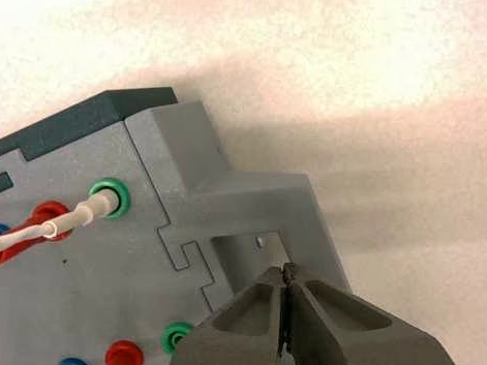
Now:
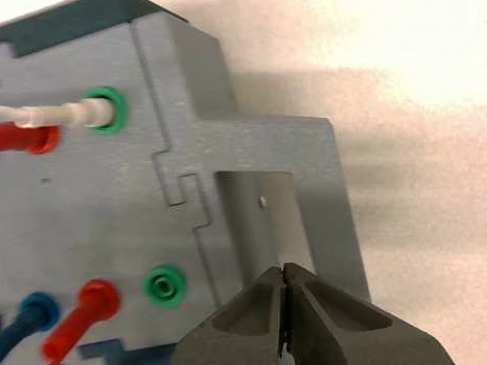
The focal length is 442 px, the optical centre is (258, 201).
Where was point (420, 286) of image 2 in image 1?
[338, 128]
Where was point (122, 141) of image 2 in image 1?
moved
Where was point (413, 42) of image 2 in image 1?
out of view
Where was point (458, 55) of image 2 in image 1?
out of view
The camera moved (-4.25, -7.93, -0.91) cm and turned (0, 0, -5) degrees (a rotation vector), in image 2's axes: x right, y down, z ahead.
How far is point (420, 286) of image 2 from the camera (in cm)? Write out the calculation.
Same point in image 1: (338, 128)
Lens distortion: small
Without the rotation = (338, 128) rotated by (0, 0, 5) degrees = (344, 135)
Parallax in y = 135 − 286 = -151 px
Pixels from centre = 135 − 201 = -66 px
Depth = (focal length × move down − pixels from centre × move ahead) / parallax = (442 × (-7.93) − (-66) × (-0.91)) / (-151) = (-3505.06 − 60.06) / (-151) = -3565.12 / (-151) = 23.6 cm
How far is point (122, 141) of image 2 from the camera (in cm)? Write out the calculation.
Same point in image 1: it moved, so can't triangulate
Depth ≈ 14.3 cm
